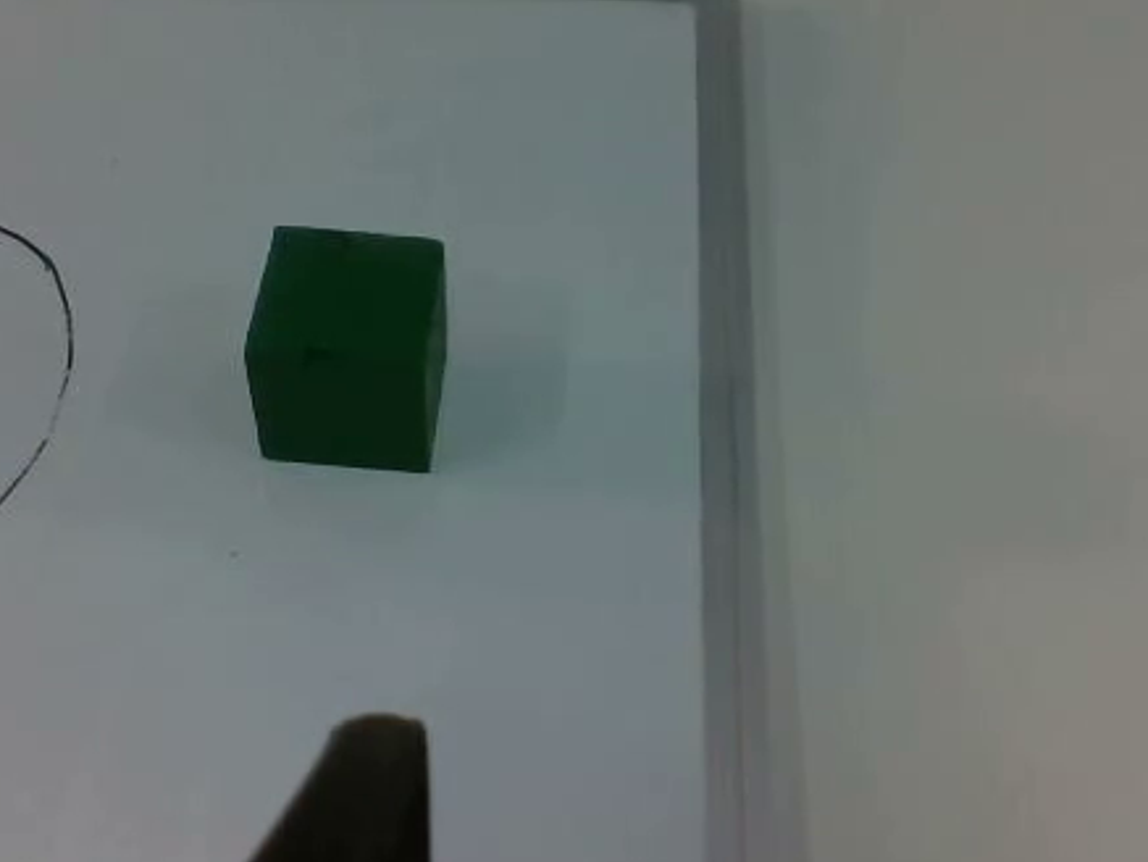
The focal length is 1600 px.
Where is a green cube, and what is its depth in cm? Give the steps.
Position in the image: (348, 348)
Edges: (335, 466), (356, 233)
Size in the image = √((356 − 335)² + (466 − 233)²) = 234 px
Real size ≈ 6.8 cm
Distance = focal length × real size ÷ size in the image = 1600 × 6.8 ÷ 234 = 46.5 cm
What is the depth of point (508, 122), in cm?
56.7
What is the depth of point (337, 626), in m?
0.434
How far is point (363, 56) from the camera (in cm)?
59.1
